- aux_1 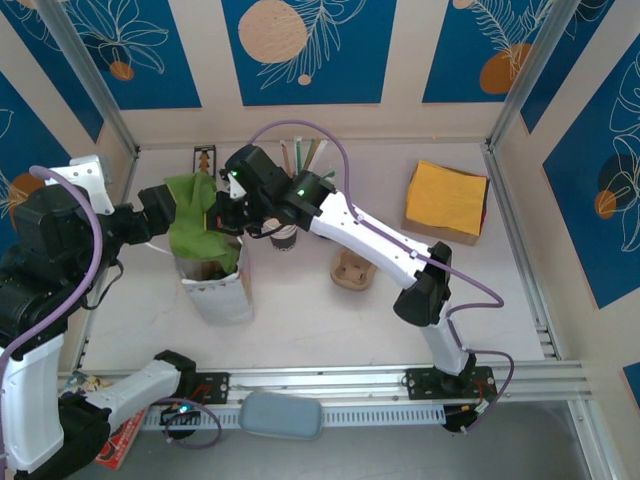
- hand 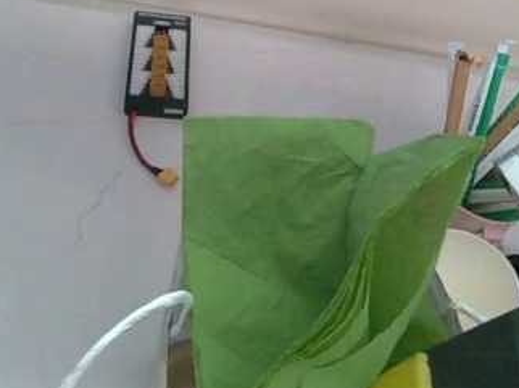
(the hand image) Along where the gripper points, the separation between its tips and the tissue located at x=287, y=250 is 13 cm.
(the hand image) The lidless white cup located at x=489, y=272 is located 43 cm from the end effector's fingertips.
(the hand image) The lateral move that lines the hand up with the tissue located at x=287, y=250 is 1 cm to the right.
